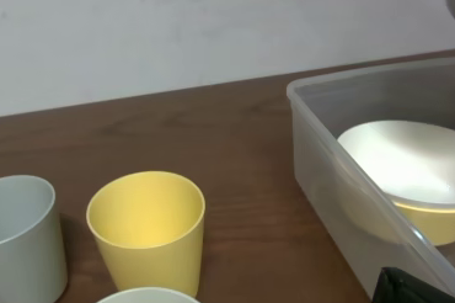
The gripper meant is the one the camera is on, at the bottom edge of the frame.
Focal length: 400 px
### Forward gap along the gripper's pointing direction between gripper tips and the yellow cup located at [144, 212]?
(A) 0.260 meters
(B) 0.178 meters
(B)

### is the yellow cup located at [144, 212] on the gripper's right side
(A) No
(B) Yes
(A)

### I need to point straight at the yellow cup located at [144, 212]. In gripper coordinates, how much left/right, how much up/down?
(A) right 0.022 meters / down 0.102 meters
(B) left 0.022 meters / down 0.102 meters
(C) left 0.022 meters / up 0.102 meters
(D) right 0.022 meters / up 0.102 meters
(B)

